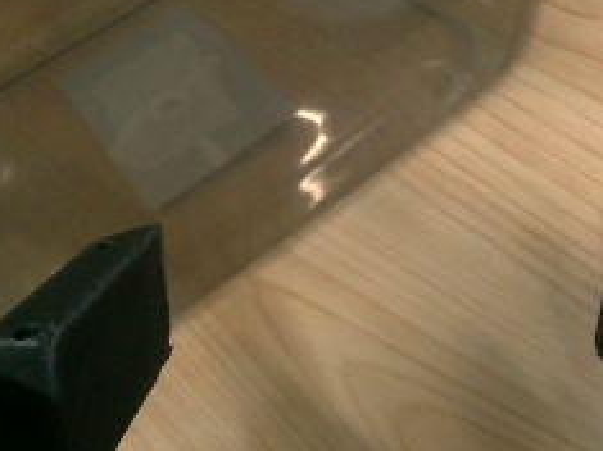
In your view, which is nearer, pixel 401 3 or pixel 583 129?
pixel 583 129

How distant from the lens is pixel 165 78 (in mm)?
189

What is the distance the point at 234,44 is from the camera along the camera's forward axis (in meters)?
0.188

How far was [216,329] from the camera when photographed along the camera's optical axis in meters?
0.135

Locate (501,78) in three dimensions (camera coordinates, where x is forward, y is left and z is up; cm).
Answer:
(15.9, -5.8, 4.3)

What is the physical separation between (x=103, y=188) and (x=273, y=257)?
6.2cm

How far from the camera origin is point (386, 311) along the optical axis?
13.0 centimetres

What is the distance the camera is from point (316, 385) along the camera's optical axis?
0.407ft

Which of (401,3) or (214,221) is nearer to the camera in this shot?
(214,221)

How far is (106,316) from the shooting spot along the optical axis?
0.075 meters

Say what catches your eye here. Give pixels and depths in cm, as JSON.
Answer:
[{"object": "container", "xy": [170, 93], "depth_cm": 18.4}]

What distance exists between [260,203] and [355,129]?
0.114 feet

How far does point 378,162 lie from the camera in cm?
15.2

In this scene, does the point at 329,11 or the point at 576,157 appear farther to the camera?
the point at 329,11

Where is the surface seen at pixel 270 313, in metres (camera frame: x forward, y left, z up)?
(0.135, 0.007, -0.021)

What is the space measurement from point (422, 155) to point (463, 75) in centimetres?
3.1

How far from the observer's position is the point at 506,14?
0.172 meters

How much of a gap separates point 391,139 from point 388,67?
28mm
